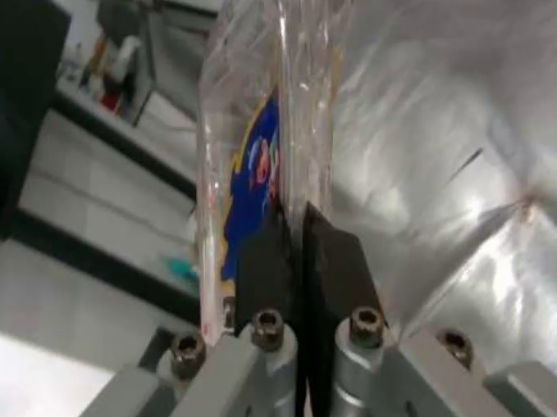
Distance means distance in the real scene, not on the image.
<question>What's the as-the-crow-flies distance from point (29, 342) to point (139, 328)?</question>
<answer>Approx. 293 mm.</answer>
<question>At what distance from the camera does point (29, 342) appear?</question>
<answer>Approx. 789 mm.</answer>
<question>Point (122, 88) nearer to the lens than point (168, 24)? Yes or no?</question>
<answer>Yes.</answer>
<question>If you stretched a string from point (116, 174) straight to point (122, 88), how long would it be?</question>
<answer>Approx. 713 mm.</answer>
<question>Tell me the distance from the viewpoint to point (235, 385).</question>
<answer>Approx. 73 mm.</answer>
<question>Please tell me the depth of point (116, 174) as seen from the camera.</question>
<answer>Approx. 1346 mm.</answer>
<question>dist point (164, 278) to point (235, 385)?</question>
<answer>Approx. 1052 mm.</answer>
